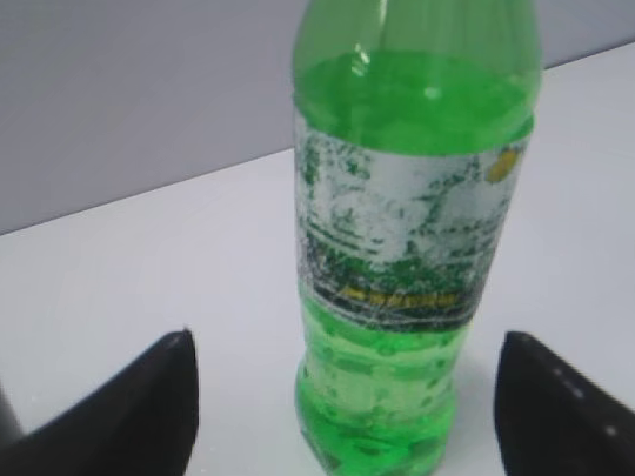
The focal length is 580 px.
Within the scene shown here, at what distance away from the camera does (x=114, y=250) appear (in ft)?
1.041

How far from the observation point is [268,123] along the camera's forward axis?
0.381 metres

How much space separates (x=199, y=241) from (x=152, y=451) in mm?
236

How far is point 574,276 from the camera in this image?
0.318 metres

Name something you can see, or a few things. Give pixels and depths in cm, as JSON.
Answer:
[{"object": "sprite", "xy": [409, 225], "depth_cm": 13.9}]

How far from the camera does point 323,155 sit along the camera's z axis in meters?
0.138

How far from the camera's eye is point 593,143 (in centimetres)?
43.1

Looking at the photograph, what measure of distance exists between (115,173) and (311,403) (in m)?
0.193

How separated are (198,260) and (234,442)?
11.1cm

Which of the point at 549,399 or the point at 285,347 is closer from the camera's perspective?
the point at 549,399

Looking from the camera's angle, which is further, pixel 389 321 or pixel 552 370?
pixel 389 321

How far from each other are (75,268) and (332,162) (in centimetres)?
21.5

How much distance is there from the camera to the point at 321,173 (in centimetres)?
14.2

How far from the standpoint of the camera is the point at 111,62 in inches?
11.84

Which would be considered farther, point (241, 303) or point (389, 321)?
point (241, 303)

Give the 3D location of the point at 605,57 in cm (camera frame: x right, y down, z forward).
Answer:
(28.4, -17.9, 56.3)

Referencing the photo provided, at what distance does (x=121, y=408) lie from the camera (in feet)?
0.288

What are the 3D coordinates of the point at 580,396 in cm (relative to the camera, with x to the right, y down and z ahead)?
(4.1, 2.5, 9.0)
